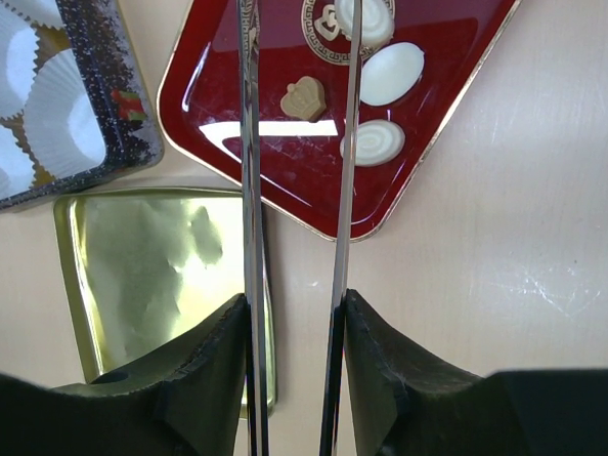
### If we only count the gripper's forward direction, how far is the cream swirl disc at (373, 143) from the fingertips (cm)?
12 cm or so.

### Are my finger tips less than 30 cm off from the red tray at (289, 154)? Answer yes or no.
Yes.

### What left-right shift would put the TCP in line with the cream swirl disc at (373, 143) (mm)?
Maybe 42 mm to the right.

